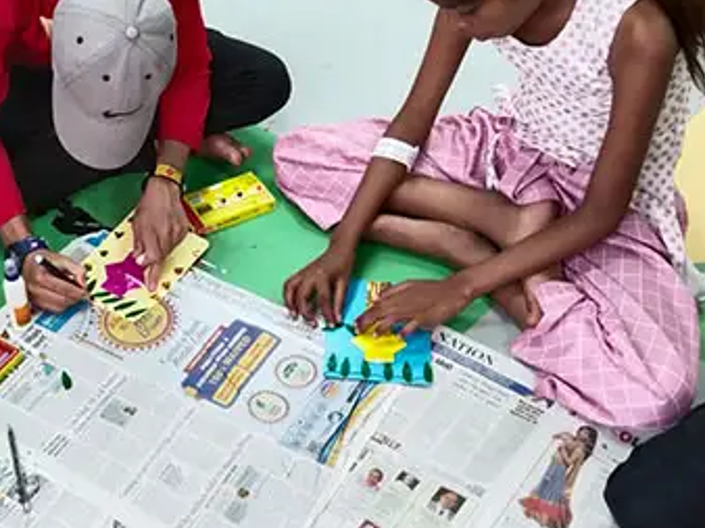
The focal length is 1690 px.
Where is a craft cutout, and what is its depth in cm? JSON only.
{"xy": [130, 276], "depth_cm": 212.5}
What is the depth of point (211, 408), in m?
1.982
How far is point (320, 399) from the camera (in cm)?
198.2
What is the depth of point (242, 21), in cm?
263.7
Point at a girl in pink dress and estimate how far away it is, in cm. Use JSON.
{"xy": [547, 142], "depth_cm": 210.3}
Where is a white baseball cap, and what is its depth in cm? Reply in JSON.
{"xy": [109, 63], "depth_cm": 187.6}
